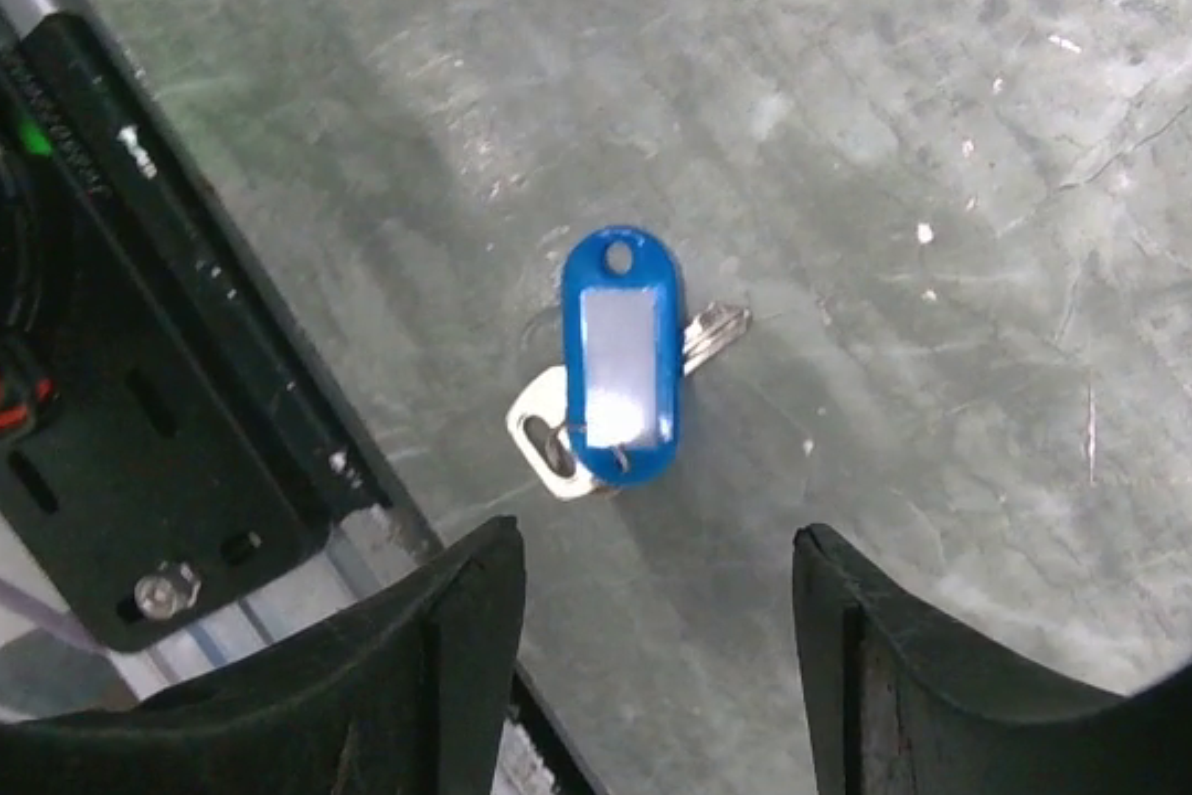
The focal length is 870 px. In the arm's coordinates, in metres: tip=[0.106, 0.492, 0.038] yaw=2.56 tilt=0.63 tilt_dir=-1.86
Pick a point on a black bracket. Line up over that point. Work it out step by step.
Black bracket: pixel (102, 350)
Going straight down, the gripper lands at: (704, 480)
Offset right in the picture ≈ -0.125 m
Offset up in the picture ≈ 0.024 m
Picture right, in the arm's axes = (cos(yaw), sin(yaw)) = (cos(2.56), sin(2.56)) = (-0.836, 0.549)
Picture up, in the arm's axes = (-sin(yaw), cos(yaw)) = (-0.549, -0.836)
Move = offset right × picture right + offset up × picture up = -0.125 × (-0.836, 0.549) + 0.024 × (-0.549, -0.836) = (0.091, -0.089) m
Target = tip + move = (0.106, 0.492) + (0.091, -0.089) = (0.197, 0.403) m
Distance to move = √(0.091² + (-0.089)²) = 0.127 m
Lined up to begin with (within 0.02 m)? 0.127 ≥ 0.02, so no
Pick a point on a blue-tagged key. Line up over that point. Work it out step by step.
Blue-tagged key: pixel (621, 380)
Going straight down, the gripper lands at: (704, 480)
Offset right in the picture ≈ -0.014 m
Offset up in the picture ≈ 0.022 m
Picture right, in the arm's axes = (cos(yaw), sin(yaw)) = (cos(2.56), sin(2.56)) = (-0.836, 0.549)
Picture up, in the arm's axes = (-sin(yaw), cos(yaw)) = (-0.549, -0.836)
Move = offset right × picture right + offset up × picture up = -0.014 × (-0.836, 0.549) + 0.022 × (-0.549, -0.836) = (0.000, -0.026) m
Target = tip + move = (0.106, 0.492) + (0.000, -0.026) = (0.106, 0.466) m
Distance to move = √(0.000² + (-0.026)²) = 0.026 m
Lined up to begin with (within 0.02 m)? 0.026 ≥ 0.02, so no
